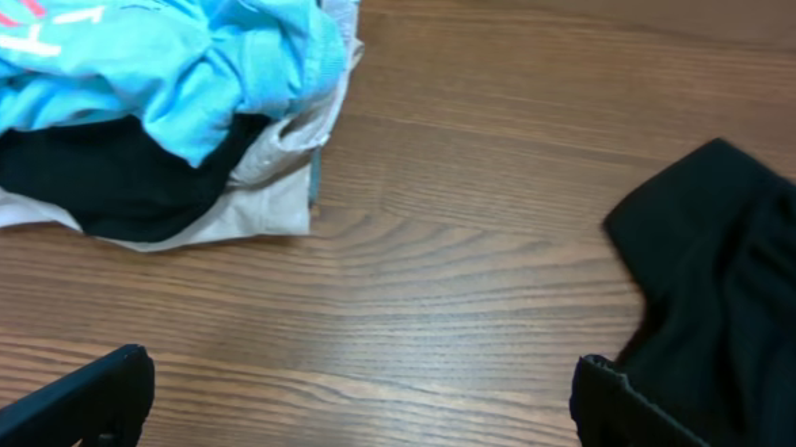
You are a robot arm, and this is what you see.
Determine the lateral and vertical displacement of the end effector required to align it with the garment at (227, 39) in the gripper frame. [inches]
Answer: left 3.0, up 2.1
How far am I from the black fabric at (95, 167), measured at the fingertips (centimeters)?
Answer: 22.6
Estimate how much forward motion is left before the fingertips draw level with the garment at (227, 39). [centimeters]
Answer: 19.0
